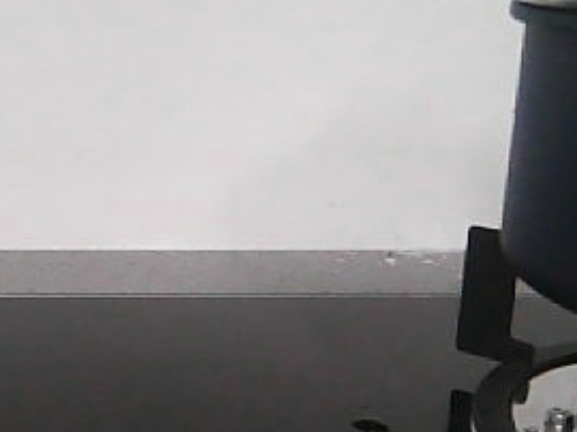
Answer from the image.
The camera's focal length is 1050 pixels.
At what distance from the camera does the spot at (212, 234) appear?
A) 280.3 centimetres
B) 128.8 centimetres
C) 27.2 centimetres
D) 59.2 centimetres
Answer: D)
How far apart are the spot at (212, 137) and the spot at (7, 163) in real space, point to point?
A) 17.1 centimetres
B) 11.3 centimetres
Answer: B)
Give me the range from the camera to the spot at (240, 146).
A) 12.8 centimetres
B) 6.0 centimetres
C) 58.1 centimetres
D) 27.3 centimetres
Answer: C)
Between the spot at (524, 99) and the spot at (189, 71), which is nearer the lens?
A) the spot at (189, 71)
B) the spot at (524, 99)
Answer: B)
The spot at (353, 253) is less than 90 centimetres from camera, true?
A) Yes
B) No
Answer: A)
